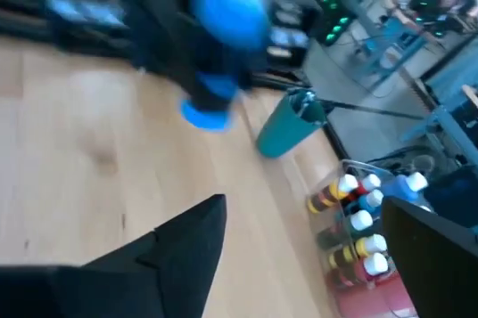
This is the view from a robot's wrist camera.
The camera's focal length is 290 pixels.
If I pad the canvas so the bottle located at x=335, y=191 ends up centred, which side needs no padding, left or right? Left.
A puck slides from the white cap located at x=374, y=262 horizontally toward the right border of the image. Will it go over the image's central vertical line? No.
If the left half of the photo were blacked out, could you still see the bottle located at x=335, y=191? Yes.
